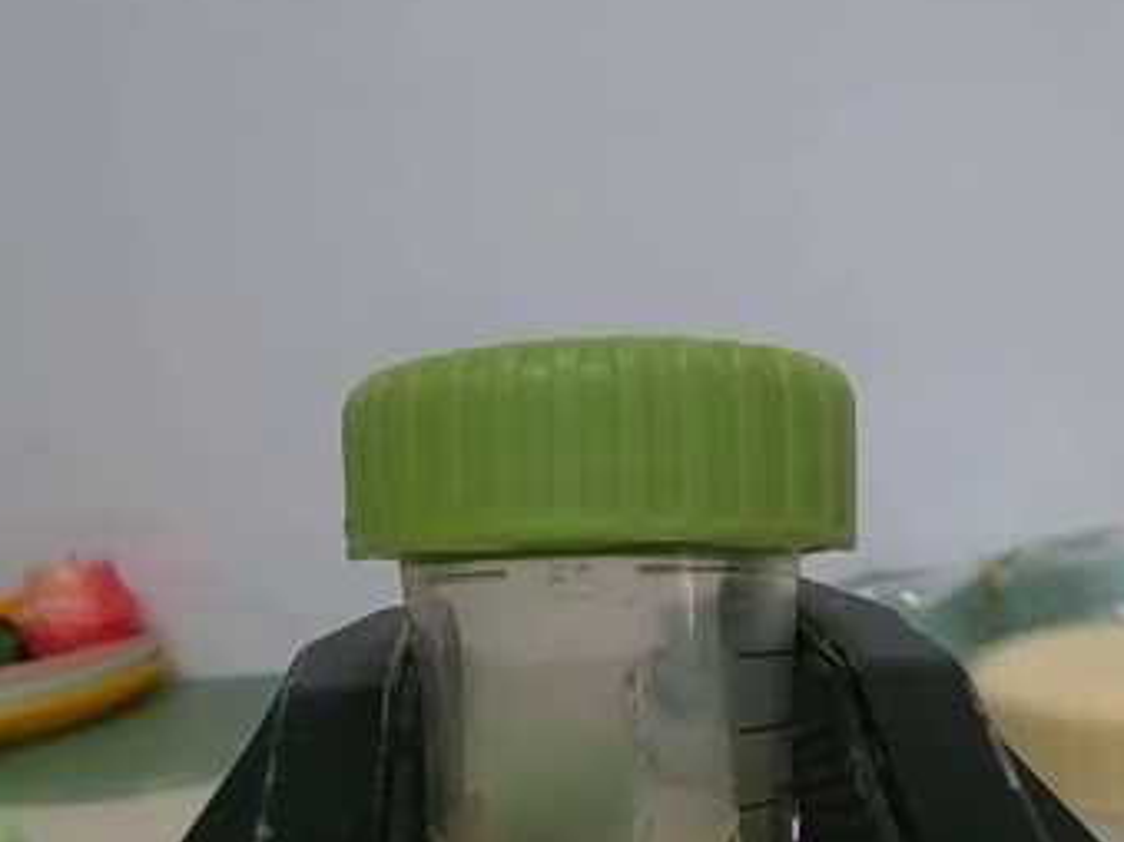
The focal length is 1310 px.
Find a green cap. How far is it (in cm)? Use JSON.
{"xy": [558, 445], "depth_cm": 7.9}
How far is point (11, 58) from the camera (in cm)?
79.5
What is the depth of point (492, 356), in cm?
8.1
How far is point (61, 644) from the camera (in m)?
0.780
